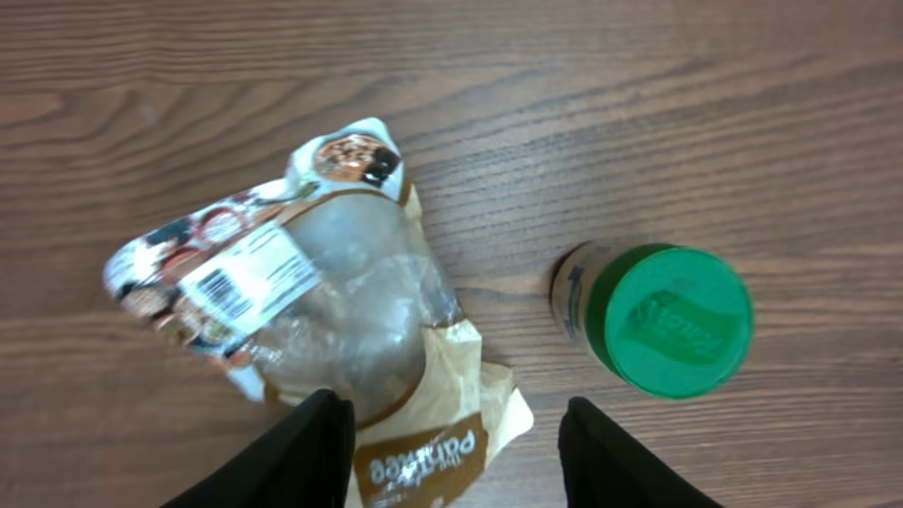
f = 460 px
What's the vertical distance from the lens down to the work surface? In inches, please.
roughly 10.5 in

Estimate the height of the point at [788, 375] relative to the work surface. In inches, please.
roughly 0.0 in

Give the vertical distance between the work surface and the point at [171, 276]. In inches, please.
roughly 2.1 in

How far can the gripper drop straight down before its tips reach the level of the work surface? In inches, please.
roughly 6.9 in

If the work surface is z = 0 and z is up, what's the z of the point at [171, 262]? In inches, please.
roughly 2.1 in

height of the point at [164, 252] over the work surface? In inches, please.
roughly 2.1 in

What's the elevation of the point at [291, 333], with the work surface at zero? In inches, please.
roughly 1.5 in

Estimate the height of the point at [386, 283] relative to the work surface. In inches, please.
roughly 1.2 in

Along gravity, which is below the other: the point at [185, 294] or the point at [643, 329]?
the point at [185, 294]

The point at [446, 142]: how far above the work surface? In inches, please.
roughly 0.0 in

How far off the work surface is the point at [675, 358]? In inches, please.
roughly 3.3 in

